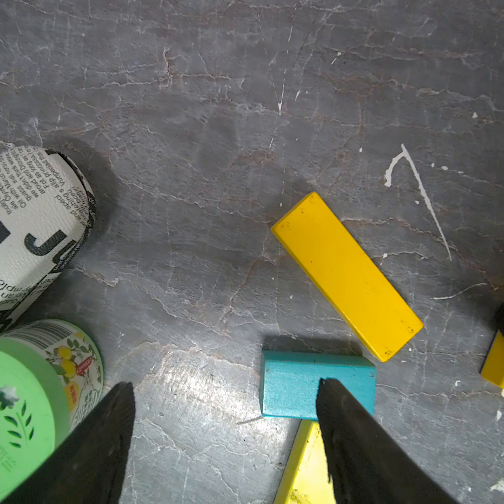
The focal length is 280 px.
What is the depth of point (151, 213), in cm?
16.8
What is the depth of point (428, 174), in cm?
16.9
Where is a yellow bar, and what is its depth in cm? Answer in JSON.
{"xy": [312, 235], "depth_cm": 15.5}
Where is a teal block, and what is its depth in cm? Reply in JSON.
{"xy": [292, 373], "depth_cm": 15.3}
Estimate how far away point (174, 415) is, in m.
0.166
